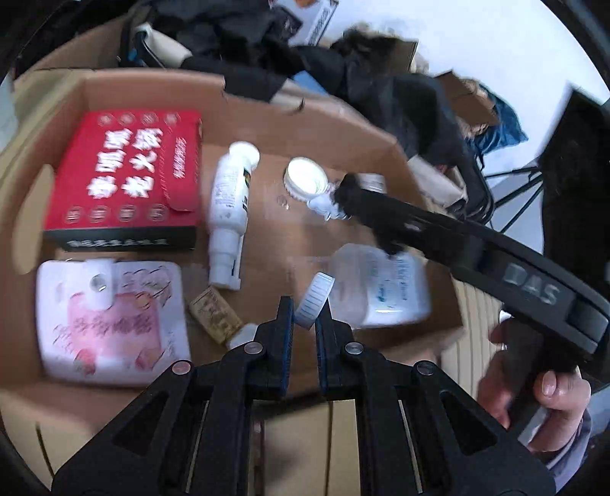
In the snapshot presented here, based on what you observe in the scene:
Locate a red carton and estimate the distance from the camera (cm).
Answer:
[127,177], 10.9 cm

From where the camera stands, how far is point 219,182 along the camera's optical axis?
151 millimetres

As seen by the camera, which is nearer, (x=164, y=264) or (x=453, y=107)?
(x=164, y=264)

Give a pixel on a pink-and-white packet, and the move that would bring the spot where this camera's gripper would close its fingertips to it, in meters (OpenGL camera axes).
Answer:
(110, 320), offset (-0.105, -0.008, 0.039)

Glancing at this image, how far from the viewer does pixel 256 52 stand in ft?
0.826

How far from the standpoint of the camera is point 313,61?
0.411m

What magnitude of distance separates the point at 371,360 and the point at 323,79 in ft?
1.811

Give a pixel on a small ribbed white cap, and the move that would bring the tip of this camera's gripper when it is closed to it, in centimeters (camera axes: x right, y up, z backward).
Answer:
(314, 300), offset (0.6, 0.9, 2.4)

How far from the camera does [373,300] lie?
15.1 cm

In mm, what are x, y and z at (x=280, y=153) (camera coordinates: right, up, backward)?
(-22, 88, -220)

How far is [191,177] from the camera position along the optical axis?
13.0 cm

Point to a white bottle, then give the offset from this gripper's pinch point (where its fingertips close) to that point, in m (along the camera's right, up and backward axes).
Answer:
(230, 213), offset (-0.047, 0.054, -0.016)

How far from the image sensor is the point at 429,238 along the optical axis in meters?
0.090

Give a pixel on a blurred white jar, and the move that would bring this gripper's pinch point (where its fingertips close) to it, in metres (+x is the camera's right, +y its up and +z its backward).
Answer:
(381, 289), offset (0.056, 0.002, -0.028)

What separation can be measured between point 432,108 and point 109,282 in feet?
1.340

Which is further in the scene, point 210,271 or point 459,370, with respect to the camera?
point 459,370

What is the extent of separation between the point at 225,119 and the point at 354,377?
20.3 cm

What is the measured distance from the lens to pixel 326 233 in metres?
0.211

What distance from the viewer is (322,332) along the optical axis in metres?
0.090

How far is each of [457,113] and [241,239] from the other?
1.817ft

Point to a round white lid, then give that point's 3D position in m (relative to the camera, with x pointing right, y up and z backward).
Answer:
[306,179], at (0.003, 0.057, -0.205)

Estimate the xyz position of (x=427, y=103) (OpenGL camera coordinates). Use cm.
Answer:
(18.3, 20.6, -26.4)

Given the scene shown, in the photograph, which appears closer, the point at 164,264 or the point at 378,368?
the point at 378,368
